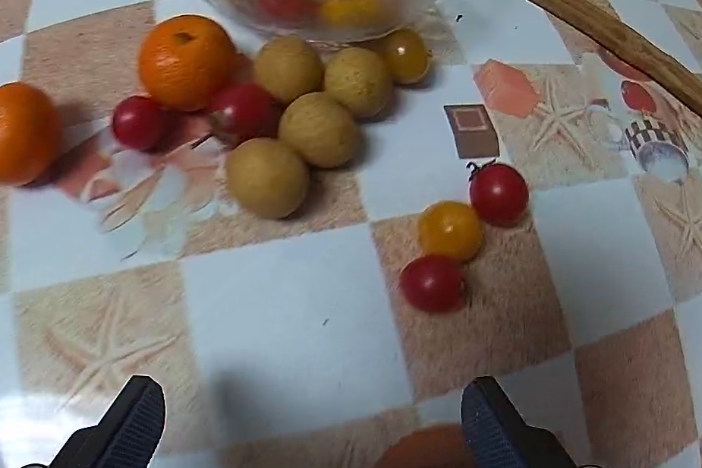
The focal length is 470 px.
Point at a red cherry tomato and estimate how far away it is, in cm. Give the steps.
Position in the image: (498, 192)
Endpoints: (498, 162), (498, 226)
Size in pixels = 226 - 162 = 64 px
Physical size ≈ 2.2 cm
Depth = focal length * physical size / size in pixels = 470 * 2.2 / 64 = 16.2 cm
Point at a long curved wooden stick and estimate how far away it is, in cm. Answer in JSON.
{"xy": [574, 10], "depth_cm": 19.9}
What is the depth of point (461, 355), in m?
0.152
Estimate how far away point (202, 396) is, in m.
0.142
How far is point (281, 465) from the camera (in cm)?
13.7
